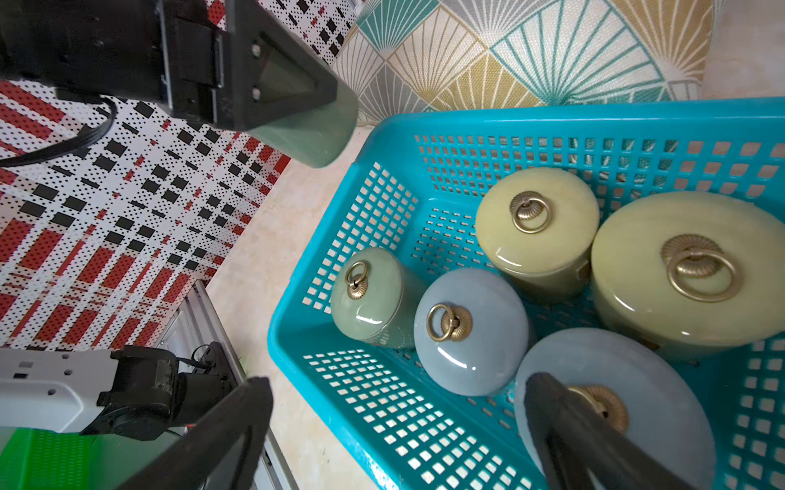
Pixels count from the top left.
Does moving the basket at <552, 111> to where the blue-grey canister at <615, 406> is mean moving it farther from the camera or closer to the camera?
closer
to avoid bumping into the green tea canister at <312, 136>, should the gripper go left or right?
right
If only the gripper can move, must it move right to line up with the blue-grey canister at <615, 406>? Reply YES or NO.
YES
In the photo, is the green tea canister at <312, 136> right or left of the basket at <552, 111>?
left
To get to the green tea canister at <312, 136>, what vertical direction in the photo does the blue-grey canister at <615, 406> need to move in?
up
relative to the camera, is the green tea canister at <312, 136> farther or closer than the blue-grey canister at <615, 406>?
farther
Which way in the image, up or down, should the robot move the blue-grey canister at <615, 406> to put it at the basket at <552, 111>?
up
